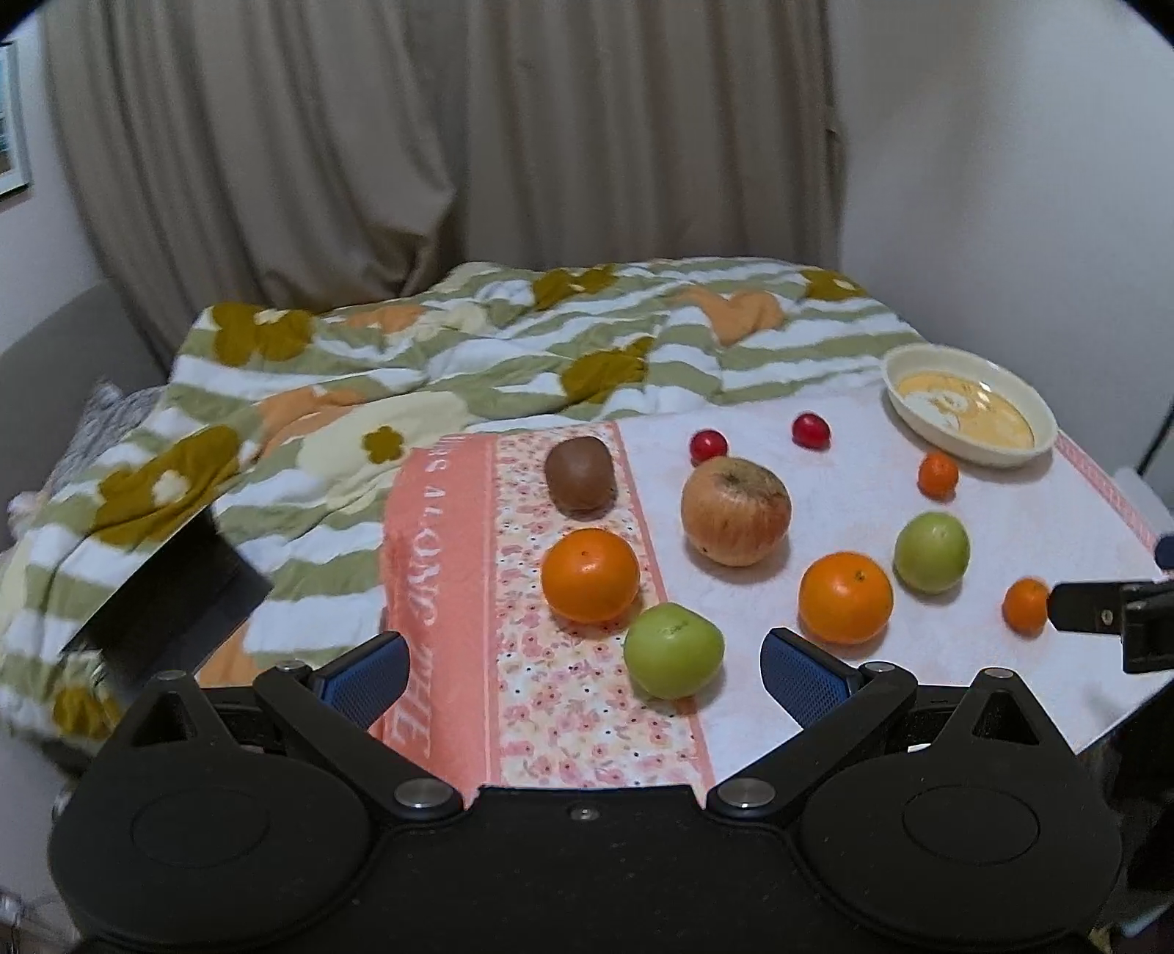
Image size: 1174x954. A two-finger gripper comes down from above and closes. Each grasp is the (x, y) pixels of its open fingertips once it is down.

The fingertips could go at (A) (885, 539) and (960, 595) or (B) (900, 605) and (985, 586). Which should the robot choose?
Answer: A

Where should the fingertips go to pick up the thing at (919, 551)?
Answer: [[881, 536], [973, 586]]

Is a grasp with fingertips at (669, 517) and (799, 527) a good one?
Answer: Yes

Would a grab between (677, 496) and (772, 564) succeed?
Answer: Yes

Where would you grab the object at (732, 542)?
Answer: [[668, 509], [803, 526]]

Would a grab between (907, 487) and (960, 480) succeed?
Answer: Yes

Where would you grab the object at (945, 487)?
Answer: [[900, 470], [968, 497]]

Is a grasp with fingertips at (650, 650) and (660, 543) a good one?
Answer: No

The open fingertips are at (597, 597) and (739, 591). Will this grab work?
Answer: No

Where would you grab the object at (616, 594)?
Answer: [[528, 598], [657, 580]]

